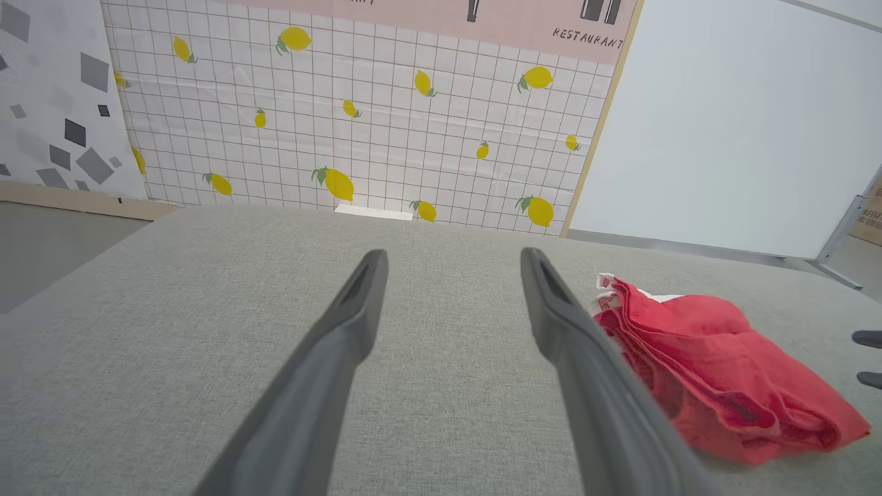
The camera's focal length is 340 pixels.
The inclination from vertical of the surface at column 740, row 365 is 61°.
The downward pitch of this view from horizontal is 31°.
